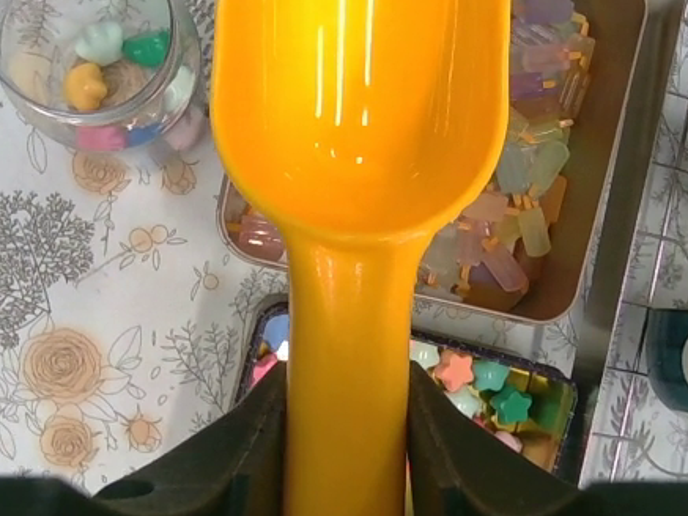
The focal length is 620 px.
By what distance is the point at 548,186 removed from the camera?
0.35 m

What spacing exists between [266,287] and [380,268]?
0.23 metres

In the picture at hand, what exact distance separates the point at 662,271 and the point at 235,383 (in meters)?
0.27

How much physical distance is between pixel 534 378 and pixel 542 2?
0.691ft

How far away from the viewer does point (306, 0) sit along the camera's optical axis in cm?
13.7

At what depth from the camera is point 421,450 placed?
9.2 centimetres

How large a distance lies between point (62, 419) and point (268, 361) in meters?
0.12

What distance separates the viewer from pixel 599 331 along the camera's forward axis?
313mm

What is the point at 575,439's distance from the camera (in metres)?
0.32

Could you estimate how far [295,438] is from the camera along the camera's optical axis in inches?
4.42

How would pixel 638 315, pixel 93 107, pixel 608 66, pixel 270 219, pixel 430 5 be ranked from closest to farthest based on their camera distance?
pixel 270 219 < pixel 430 5 < pixel 93 107 < pixel 608 66 < pixel 638 315

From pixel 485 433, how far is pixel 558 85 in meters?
0.30

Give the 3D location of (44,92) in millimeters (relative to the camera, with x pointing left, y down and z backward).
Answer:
(142, -78, -298)

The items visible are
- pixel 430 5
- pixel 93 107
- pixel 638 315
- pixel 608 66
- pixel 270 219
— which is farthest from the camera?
pixel 638 315

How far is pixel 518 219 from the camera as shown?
0.35 meters

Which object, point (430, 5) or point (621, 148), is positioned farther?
point (621, 148)

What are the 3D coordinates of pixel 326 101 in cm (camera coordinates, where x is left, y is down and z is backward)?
(0.4, -3.4, -13.9)

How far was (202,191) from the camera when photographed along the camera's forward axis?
332mm

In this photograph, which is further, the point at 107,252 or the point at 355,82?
the point at 107,252

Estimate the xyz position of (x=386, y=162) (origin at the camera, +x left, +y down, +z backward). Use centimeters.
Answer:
(-0.9, -2.0, -13.5)

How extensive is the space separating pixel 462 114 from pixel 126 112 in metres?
0.13

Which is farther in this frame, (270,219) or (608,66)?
(608,66)

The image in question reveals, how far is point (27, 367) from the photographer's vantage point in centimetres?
31.9
